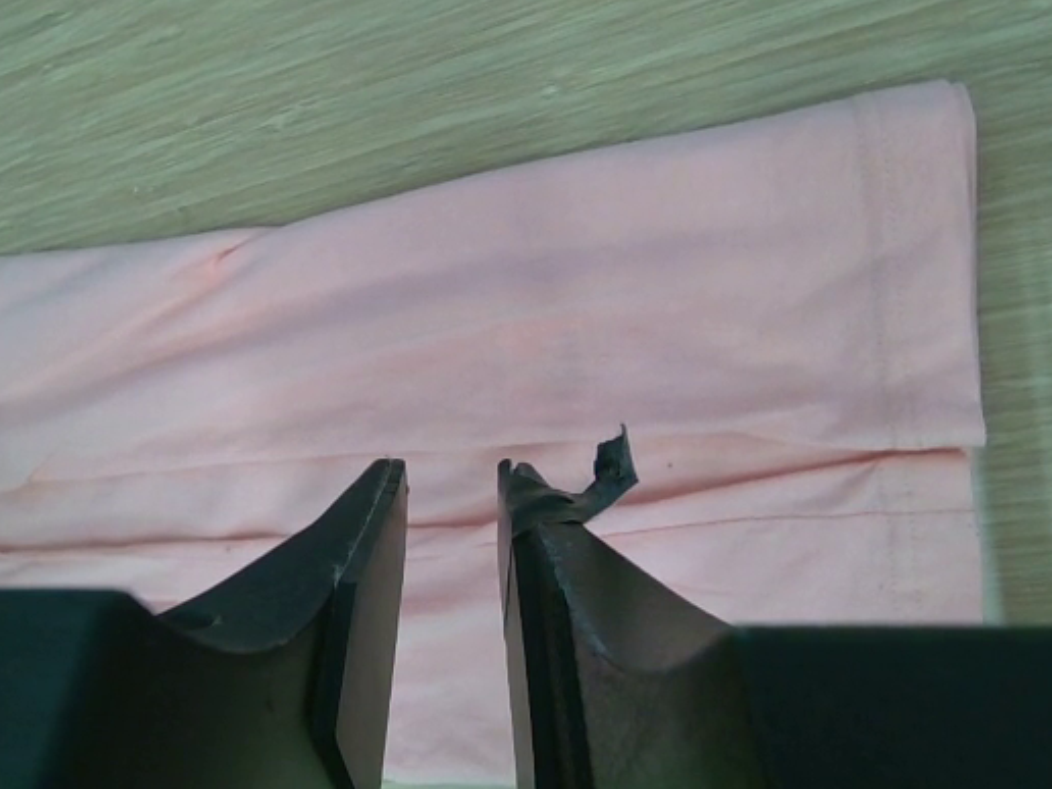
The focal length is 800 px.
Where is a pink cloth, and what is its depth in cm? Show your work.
Pixel: (127, 416)
Opposite edges: (366, 207), (464, 779)
Size in pixels = √((464 − 366)² + (779 − 207)²) = 580 px
Real size ≈ 22.3 cm
Distance = focal length × real size ÷ size in pixels = 800 × 22.3 ÷ 580 = 30.8 cm
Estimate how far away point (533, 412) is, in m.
0.282
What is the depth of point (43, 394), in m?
0.346
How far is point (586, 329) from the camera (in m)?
0.272
